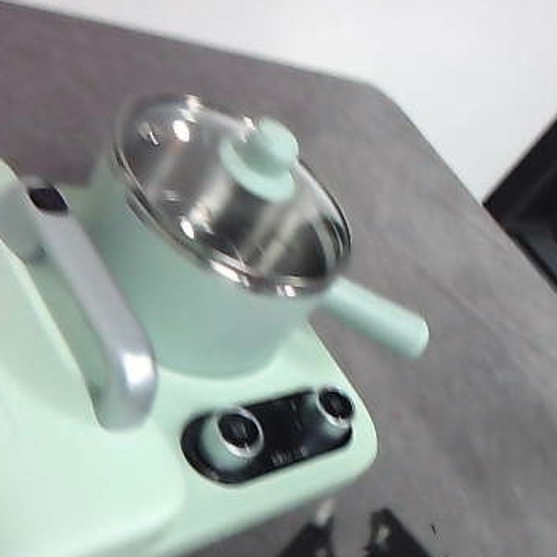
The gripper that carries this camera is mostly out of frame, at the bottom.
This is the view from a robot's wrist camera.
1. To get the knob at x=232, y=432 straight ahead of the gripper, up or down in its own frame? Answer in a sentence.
Shift down.
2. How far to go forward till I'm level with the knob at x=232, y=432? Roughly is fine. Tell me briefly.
26 cm forward.
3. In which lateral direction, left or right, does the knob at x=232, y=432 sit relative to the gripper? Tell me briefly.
Left.
